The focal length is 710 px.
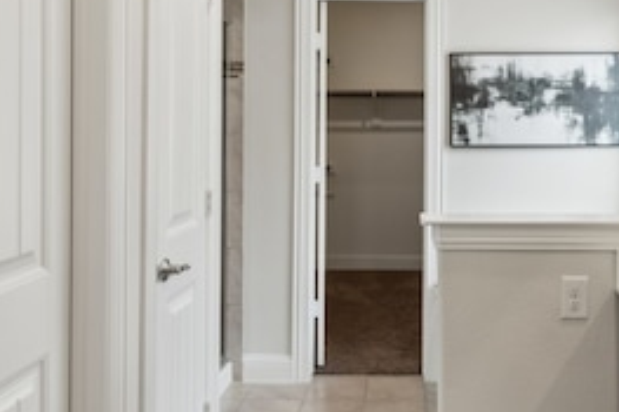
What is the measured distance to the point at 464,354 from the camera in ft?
6.77

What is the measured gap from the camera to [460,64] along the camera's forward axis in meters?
3.60

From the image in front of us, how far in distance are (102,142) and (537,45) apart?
2.56 metres

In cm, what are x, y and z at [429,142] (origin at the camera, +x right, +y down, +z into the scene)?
(64, -34, 369)

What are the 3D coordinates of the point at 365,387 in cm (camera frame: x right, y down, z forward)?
(31, 91, 376)

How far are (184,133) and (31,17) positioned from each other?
31.8 inches

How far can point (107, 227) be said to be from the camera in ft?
5.82

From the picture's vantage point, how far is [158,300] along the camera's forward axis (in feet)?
7.10

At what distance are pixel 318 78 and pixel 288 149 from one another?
41cm

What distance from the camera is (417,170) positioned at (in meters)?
6.41

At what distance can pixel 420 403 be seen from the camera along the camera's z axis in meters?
3.52

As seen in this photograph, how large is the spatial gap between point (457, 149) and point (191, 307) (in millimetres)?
1751

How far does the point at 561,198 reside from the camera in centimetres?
365

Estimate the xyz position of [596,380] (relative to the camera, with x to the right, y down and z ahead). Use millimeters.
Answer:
(832, 497, 2016)

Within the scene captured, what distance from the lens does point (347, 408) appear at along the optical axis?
351 cm

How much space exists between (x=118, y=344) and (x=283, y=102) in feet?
6.84

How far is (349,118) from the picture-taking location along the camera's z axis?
641 centimetres

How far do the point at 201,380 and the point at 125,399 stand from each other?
713 mm
